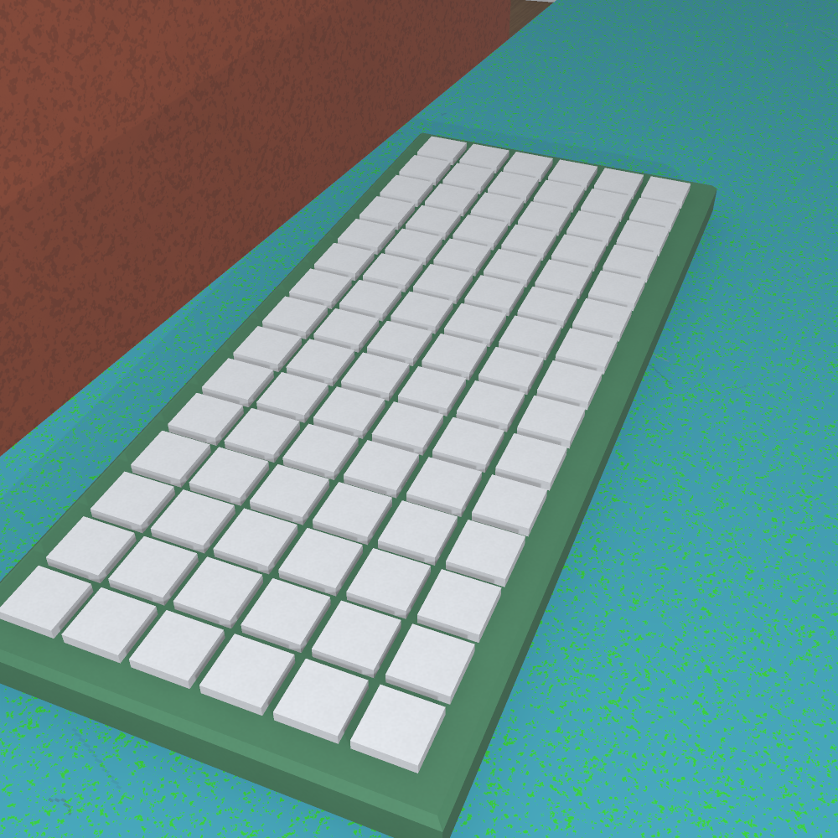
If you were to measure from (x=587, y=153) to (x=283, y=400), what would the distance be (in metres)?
0.230

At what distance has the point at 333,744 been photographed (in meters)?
0.239

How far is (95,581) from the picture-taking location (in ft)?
0.904

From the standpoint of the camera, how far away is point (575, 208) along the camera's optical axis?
422mm

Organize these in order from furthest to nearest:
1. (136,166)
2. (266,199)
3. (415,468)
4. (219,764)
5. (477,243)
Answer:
(266,199) > (136,166) > (477,243) > (415,468) > (219,764)

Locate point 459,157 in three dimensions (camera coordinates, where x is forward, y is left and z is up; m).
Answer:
(0.455, -0.017, 0.110)

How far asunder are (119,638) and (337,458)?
80 mm

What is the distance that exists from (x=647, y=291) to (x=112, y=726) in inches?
8.92

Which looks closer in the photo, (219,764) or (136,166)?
(219,764)

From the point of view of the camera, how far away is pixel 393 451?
1.014 feet

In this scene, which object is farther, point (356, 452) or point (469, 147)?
point (469, 147)

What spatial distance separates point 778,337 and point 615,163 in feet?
0.450

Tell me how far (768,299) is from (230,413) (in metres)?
0.204

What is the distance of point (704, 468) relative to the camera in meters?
0.329

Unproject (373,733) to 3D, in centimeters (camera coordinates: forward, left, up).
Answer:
(23.8, 1.0, -6.9)

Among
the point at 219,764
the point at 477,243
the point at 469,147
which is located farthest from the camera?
the point at 469,147

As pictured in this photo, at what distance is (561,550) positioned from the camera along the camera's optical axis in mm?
286

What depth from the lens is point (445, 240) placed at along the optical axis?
15.90 inches

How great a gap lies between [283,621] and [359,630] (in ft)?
0.061

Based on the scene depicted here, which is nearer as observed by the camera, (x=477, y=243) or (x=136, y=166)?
(x=477, y=243)

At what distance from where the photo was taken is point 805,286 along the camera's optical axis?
15.96 inches

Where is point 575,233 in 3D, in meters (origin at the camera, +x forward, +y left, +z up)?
(0.403, -0.058, 0.069)

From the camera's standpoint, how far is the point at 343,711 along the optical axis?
242 mm
